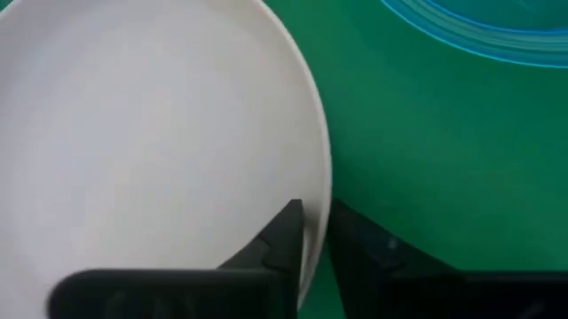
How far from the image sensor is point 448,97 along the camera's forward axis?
0.368ft

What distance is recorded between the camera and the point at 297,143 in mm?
111

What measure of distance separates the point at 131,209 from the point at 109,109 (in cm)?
5.0

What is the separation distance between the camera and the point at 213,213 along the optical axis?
4.89 inches

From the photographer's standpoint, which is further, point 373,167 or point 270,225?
point 373,167

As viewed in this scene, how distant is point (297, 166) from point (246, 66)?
47 millimetres

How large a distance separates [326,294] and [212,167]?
0.07m

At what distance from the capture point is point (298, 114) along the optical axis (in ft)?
0.36

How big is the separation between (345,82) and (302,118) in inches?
1.11

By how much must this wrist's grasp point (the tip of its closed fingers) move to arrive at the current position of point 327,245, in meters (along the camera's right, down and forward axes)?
(0.006, 0.015, 0.005)

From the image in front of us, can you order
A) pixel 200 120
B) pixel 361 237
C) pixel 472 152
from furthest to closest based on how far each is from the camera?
pixel 200 120 → pixel 472 152 → pixel 361 237

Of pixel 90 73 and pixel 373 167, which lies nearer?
pixel 373 167

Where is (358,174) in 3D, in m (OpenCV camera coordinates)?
(0.030, 0.005, 0.117)

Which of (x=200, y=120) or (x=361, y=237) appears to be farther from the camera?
(x=200, y=120)

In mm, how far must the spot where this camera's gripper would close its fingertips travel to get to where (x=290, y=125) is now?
34

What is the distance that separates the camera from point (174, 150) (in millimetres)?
131

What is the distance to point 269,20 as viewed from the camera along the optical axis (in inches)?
4.28

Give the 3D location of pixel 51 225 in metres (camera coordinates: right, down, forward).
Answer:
(-0.111, 0.031, 0.135)

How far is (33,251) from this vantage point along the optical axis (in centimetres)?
13.3

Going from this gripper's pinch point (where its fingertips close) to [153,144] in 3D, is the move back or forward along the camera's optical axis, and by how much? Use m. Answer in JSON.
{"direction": "forward", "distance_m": 0.024}

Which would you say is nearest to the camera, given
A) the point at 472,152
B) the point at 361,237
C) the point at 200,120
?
the point at 361,237

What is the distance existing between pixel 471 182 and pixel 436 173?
1.3 cm

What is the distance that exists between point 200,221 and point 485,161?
0.382 feet

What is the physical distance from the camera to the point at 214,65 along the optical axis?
4.93 inches

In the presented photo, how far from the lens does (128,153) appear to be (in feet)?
0.44

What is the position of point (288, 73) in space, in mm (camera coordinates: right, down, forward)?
(1, -34, 111)

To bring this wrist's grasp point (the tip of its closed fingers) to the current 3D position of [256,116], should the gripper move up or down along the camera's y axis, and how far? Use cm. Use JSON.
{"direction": "up", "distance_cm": 3.7}
